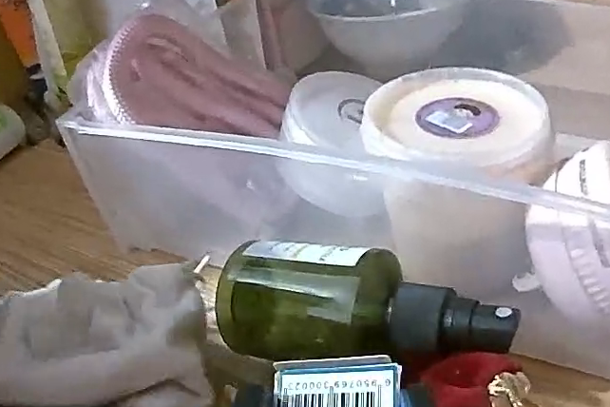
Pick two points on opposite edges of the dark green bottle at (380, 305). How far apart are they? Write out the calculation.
Physical span: about 9.5 cm
Opposite edges: (216, 298), (517, 311)
Span in pixels = sqrt((517 - 216)^2 + (311 - 298)^2) = 301 px
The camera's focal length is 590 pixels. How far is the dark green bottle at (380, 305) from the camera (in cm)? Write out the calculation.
Distance from the camera = focal length * physical span / span in pixels = 590 * 9.5 / 301 = 18.6 cm
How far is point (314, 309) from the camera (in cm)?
17.4
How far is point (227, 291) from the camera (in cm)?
18.9
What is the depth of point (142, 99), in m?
0.229
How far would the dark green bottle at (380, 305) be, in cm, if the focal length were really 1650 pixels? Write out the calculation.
Distance from the camera = focal length * physical span / span in pixels = 1650 * 9.5 / 301 = 52.1 cm
